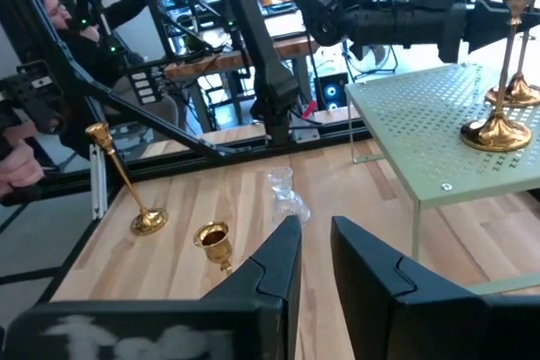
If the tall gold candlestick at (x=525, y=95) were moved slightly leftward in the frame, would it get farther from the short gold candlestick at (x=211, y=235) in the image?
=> no
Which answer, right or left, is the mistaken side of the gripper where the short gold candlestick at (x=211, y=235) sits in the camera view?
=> right
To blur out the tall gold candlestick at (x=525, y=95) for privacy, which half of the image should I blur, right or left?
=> right
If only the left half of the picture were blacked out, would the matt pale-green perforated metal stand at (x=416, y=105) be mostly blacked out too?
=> no
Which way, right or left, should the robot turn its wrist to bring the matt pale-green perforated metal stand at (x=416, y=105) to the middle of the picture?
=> right
